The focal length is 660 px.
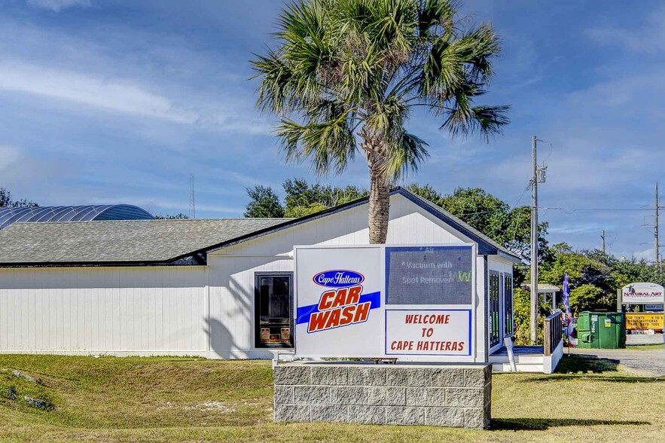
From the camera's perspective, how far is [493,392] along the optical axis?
528 inches

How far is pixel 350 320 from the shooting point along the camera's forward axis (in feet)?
30.1

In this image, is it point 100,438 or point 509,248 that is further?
point 509,248

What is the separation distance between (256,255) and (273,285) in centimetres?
93

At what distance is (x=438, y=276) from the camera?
9109mm

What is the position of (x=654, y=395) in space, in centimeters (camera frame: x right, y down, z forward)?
(591, 320, 1214)

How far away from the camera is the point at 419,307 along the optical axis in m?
9.09

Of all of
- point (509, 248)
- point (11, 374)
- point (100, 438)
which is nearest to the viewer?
point (100, 438)

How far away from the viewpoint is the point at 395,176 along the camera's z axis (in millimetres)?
13109

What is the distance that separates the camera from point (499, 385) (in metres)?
14.1

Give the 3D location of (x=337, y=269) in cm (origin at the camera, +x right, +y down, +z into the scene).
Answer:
(6, 67, 928)

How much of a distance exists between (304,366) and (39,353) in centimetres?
1211

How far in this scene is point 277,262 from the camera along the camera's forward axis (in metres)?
17.6

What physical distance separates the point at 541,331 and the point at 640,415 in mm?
16647

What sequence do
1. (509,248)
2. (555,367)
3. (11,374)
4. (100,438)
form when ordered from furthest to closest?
1. (509,248)
2. (555,367)
3. (11,374)
4. (100,438)

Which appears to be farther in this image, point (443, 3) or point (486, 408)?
point (443, 3)

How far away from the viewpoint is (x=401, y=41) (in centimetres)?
1298

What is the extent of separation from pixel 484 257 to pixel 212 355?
7601 mm

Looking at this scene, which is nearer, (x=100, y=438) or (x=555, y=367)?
(x=100, y=438)

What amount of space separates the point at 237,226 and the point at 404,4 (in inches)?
427

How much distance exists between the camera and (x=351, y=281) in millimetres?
9242

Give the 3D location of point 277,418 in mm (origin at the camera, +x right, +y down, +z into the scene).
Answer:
(-746, 2674, 8984)

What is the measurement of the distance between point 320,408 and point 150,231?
14.2 meters
